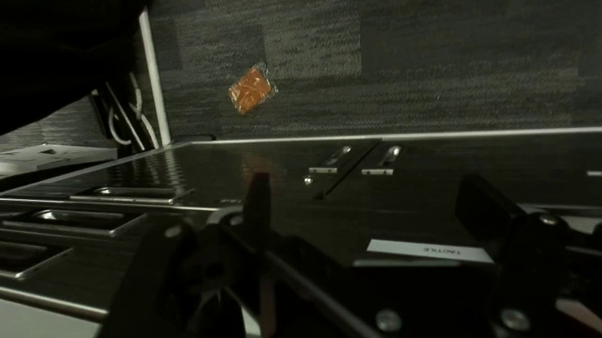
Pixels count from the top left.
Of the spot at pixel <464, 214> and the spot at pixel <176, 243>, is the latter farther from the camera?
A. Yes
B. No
B. No
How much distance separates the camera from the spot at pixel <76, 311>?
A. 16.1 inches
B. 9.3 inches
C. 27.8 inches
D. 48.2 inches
B. 9.3 inches
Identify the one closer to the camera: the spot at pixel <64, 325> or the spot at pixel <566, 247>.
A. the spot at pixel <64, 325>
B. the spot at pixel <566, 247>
B. the spot at pixel <566, 247>
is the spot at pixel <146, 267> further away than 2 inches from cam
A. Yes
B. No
A. Yes
